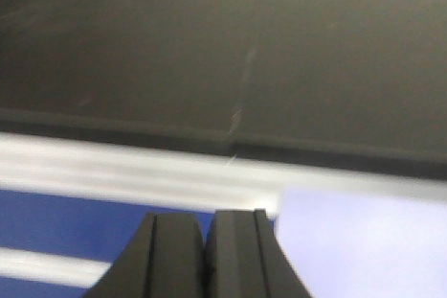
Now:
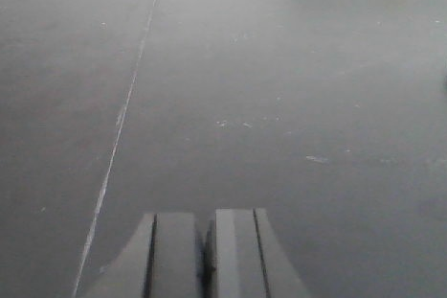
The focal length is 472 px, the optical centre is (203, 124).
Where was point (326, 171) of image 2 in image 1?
[409, 54]
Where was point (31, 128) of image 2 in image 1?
[195, 20]
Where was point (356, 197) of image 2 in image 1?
[429, 68]
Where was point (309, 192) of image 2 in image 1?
[395, 63]
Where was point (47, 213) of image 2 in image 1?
[216, 60]
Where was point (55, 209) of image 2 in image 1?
[221, 59]
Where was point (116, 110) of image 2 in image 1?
[252, 14]
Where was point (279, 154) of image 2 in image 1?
[374, 44]
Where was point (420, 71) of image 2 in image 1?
out of view
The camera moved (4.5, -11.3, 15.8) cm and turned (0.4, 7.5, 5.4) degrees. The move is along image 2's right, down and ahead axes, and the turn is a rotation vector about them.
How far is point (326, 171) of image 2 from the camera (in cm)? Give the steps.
Same point in image 1: (409, 54)
Lens distortion: small
With the camera's turn undone = (409, 54) rotated by (-0.4, -7.5, -5.4) degrees = (332, 45)
Disparity in y = 45 - 171 = -126 px
Pixels from centre = 45 - 124 = -79 px
Depth = (focal length × move down - pixels from centre × move ahead) / disparity = (472 × (-11.3) - (-79) × 15.8) / (-126) = (-5333.6 - (-1248.2)) / (-126) = -4085.4 / (-126) = 32.4 cm
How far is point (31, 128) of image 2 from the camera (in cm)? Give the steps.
Same point in image 1: (195, 20)
Lens distortion: small
With the camera's turn undone = (195, 20) rotated by (-0.4, -7.5, -5.4) degrees = (123, 26)
Disparity in y = 26 - 128 = -102 px
Pixels from centre = 26 - 124 = -98 px
Depth = (focal length × move down - pixels from centre × move ahead) / disparity = (472 × (-11.3) - (-98) × 15.8) / (-102) = (-5333.6 - (-1548.4)) / (-102) = -3785.2 / (-102) = 37.1 cm
